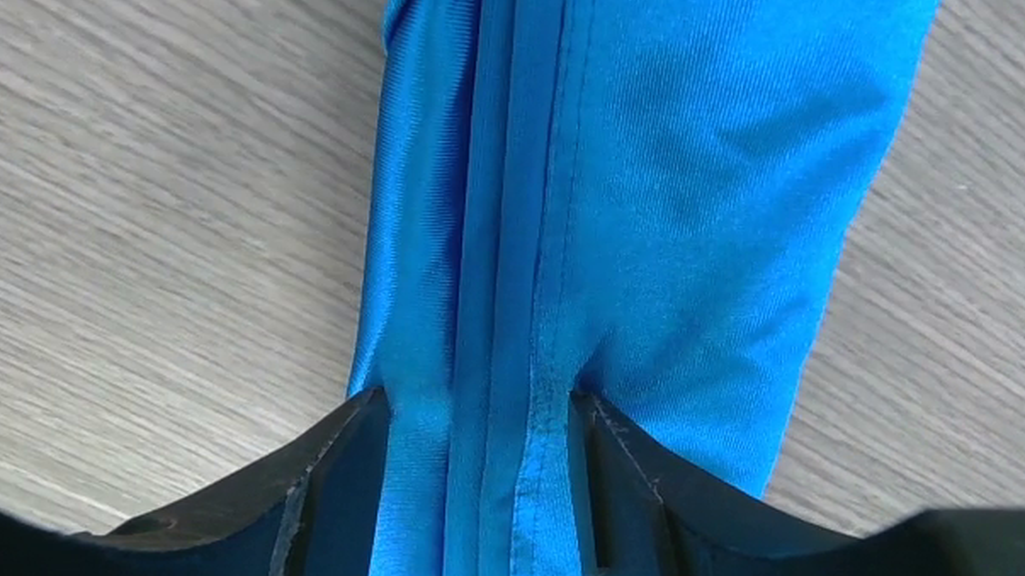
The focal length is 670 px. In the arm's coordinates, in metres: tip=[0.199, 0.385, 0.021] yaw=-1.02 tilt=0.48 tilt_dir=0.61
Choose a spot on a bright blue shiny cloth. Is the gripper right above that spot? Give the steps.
Bright blue shiny cloth: at (639, 121)
Spot straight below the gripper: (476, 412)
Offset right in the image ≈ 0.030 m
Offset up in the image ≈ 0.062 m
Image right, in the arm's axes = (cos(yaw), sin(yaw)) = (cos(-1.02), sin(-1.02)) = (0.523, -0.852)
Image up, in the arm's axes = (-sin(yaw), cos(yaw)) = (0.852, 0.523)
Move = offset right × image right + offset up × image up = 0.030 × (0.523, -0.852) + 0.062 × (0.852, 0.523) = (0.069, 0.007) m
Goal = tip + move = (0.199, 0.385) + (0.069, 0.007) = (0.268, 0.392) m
Length of the move = √(0.069² + 0.007²) = 0.069 m
Lined up (within 0.02 m)? 0.069 ≥ 0.02, so no
